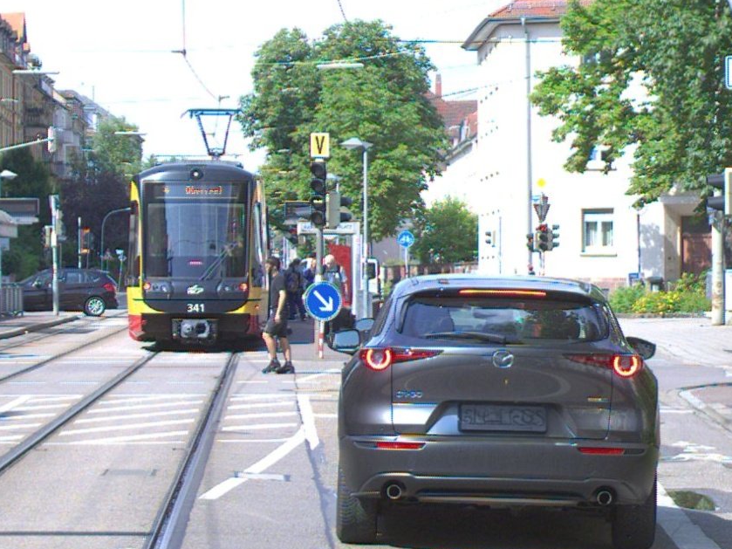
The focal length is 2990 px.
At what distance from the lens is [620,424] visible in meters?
16.0

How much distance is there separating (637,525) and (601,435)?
85 cm

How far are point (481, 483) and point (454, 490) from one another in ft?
0.49

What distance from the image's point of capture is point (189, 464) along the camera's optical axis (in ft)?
76.1

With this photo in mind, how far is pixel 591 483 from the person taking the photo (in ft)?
52.3

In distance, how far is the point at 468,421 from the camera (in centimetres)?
1571

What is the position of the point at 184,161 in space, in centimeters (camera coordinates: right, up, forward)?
(-344, 212, 5683)

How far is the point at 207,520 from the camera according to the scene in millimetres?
18048

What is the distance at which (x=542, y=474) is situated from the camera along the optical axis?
15918 mm

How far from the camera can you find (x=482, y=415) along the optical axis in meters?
16.1

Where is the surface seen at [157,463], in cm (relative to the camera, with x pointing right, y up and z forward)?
(-162, -145, 2326)

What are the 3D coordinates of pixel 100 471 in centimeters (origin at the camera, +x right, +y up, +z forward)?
(-197, -145, 2217)

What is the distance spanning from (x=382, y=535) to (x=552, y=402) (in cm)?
130

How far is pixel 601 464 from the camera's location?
15907 millimetres

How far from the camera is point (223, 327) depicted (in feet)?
176
